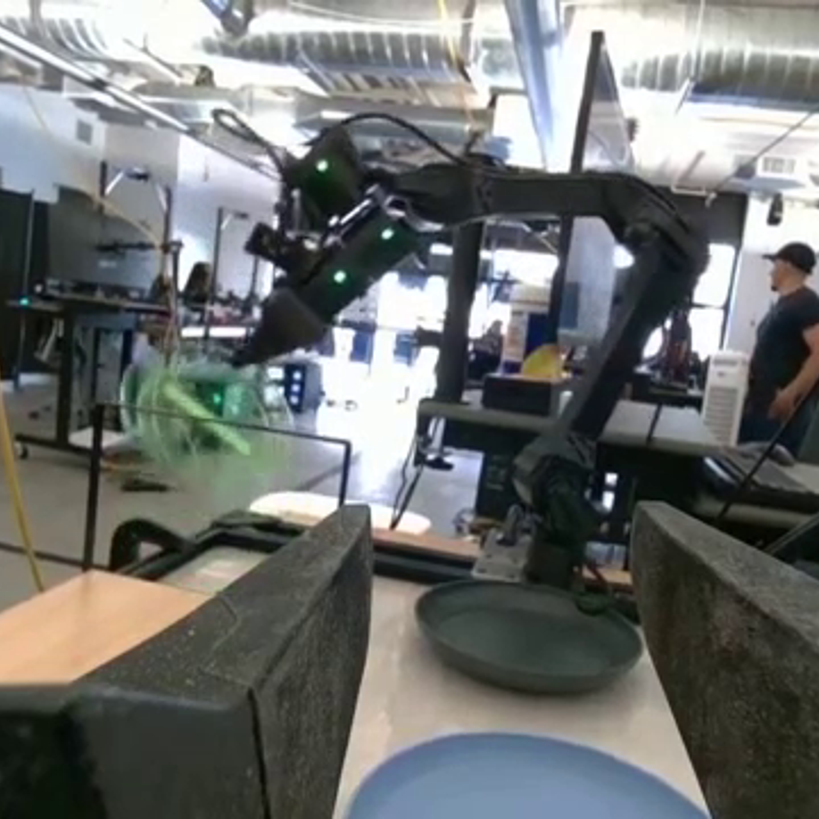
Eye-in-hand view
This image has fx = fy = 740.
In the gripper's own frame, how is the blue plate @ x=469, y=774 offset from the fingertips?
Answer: 0.007 m to the right, 0.288 m down and 0.236 m forward
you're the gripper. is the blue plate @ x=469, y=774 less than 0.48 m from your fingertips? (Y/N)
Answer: Y
